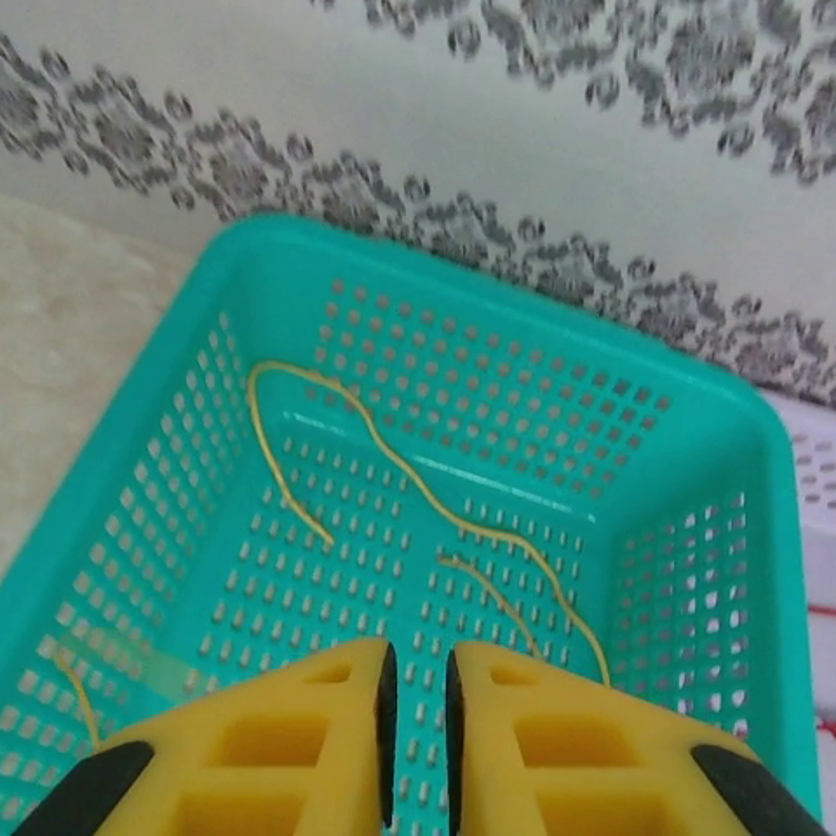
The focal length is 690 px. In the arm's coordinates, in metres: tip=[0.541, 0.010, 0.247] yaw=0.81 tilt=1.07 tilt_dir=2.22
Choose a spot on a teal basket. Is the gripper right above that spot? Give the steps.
Teal basket: pixel (554, 425)
Where the gripper would land: (268, 805)
Offset right in the picture ≈ 0.112 m
Offset up in the picture ≈ 0.163 m
Picture right, in the arm's axes = (cos(yaw), sin(yaw)) = (cos(0.81), sin(0.81)) = (0.689, 0.724)
Picture up, in the arm's axes = (-sin(yaw), cos(yaw)) = (-0.724, 0.689)
Move = offset right · picture right + offset up · picture up = 0.112 · (0.689, 0.724) + 0.163 · (-0.724, 0.689) = (-0.041, 0.193) m
Goal = tip + move = (0.541, 0.010) + (-0.041, 0.193) = (0.500, 0.203) m
Distance to move = √((-0.041)² + 0.193²) = 0.197 m
Lined up (within 0.02 m)? 0.197 ≥ 0.02, so no
